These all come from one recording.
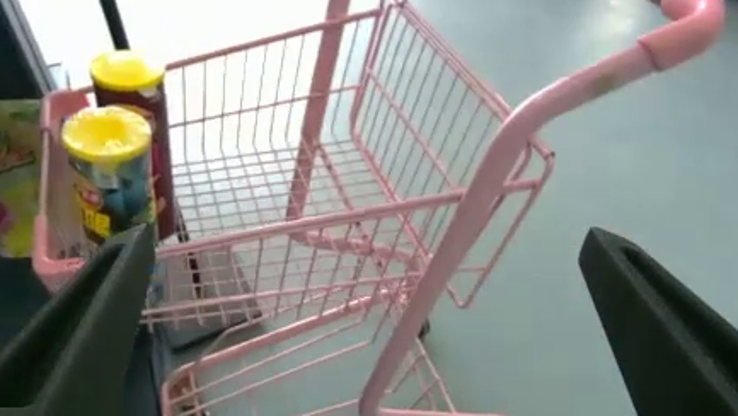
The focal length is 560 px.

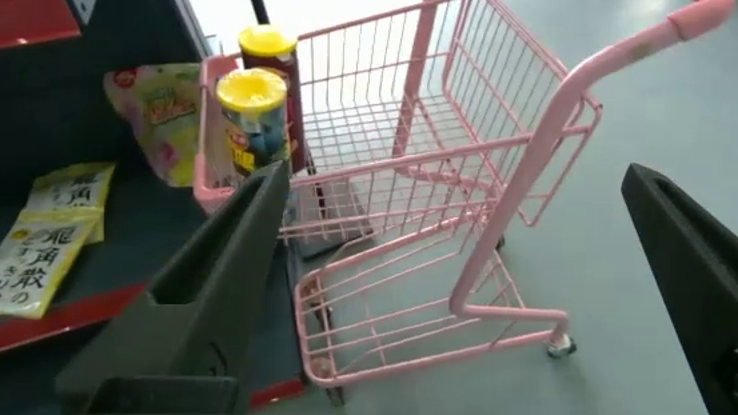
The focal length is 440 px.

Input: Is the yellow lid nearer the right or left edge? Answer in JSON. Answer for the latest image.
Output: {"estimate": "left"}
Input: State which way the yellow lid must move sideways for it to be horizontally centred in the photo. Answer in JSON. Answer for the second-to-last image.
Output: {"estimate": "right"}
